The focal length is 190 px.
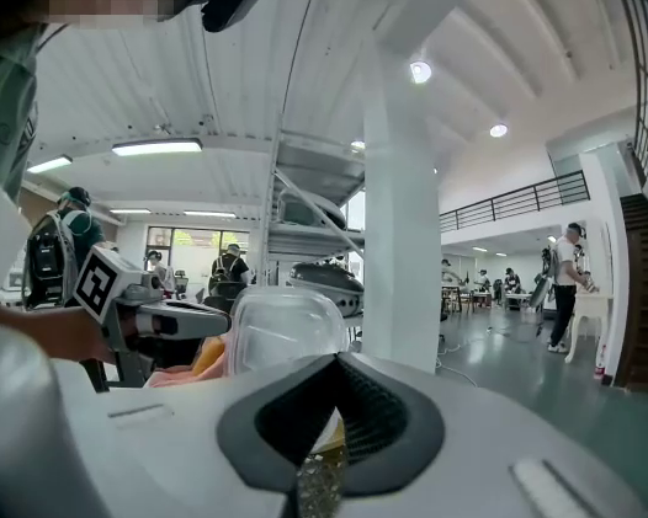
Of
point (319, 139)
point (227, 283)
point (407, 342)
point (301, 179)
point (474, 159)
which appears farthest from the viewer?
point (474, 159)

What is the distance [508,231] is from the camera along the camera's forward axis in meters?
4.088

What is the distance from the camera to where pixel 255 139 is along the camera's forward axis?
2199 millimetres

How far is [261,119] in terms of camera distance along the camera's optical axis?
6.097 ft

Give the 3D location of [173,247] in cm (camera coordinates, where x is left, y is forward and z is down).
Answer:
(474.5, 502.1, -36.7)

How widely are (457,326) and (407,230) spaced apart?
3.697 m

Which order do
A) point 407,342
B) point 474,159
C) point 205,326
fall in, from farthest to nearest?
point 474,159, point 407,342, point 205,326

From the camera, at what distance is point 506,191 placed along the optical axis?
13.083 feet

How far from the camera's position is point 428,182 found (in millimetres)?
704

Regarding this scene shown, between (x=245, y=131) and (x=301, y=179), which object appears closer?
(x=301, y=179)

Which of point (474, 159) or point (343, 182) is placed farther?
point (474, 159)

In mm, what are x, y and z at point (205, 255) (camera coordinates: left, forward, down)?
(3741, 5372, -129)

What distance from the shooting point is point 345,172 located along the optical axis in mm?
1130

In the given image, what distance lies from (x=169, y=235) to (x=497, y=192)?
34.408 ft

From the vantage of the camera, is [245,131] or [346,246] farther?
[245,131]

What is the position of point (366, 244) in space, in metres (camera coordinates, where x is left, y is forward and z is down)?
(-0.187, 0.802, -0.066)

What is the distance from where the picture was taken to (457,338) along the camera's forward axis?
2.414 meters

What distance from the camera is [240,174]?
123.32 inches

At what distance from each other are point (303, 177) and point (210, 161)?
8.233 feet

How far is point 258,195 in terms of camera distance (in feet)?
13.342

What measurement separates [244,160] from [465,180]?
7205 mm

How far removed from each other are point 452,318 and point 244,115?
5.552m

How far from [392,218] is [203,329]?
635 mm
